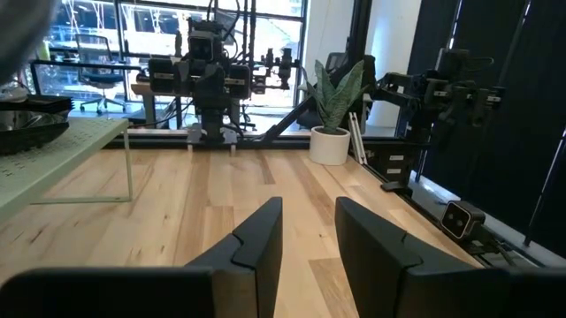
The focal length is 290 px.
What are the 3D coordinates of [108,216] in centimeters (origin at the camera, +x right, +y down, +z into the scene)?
(-26.3, 8.2, 42.4)

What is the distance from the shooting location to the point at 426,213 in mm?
489

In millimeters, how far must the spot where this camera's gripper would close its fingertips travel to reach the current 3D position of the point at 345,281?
263

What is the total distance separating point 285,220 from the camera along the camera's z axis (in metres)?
0.45

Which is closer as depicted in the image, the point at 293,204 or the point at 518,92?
the point at 293,204

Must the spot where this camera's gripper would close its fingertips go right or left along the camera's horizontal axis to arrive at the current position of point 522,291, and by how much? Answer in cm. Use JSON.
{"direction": "right", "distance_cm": 2.0}

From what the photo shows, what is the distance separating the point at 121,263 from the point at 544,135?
229.2 centimetres

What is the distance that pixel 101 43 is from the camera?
3.68m

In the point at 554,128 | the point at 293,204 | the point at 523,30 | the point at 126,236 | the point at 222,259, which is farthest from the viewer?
the point at 523,30

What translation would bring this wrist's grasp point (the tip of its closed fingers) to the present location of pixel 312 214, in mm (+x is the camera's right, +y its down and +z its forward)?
(36, 67, 365)

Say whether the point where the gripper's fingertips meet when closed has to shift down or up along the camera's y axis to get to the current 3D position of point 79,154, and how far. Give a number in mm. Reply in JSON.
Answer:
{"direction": "up", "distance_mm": 27}

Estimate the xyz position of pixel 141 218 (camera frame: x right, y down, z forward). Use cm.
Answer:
(-21.4, 8.4, 42.5)

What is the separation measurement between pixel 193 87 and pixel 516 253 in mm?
573

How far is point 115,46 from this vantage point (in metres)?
3.72

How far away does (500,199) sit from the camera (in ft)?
6.67

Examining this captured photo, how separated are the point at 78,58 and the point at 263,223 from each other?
184.91 inches

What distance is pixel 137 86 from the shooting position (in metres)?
1.83

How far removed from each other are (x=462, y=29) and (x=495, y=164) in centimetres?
110.2

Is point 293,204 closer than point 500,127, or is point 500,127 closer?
point 293,204

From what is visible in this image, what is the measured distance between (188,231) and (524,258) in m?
0.47

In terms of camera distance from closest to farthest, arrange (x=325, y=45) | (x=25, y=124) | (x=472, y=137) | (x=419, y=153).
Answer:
(x=25, y=124) → (x=419, y=153) → (x=472, y=137) → (x=325, y=45)

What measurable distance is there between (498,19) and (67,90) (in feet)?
15.48

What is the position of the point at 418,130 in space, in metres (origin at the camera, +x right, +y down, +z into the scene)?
(0.399, -0.095, 0.851)

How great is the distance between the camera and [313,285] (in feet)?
1.07

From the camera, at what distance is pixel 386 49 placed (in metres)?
3.25

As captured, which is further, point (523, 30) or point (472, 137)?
point (472, 137)

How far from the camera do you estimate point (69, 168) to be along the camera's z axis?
0.894 feet
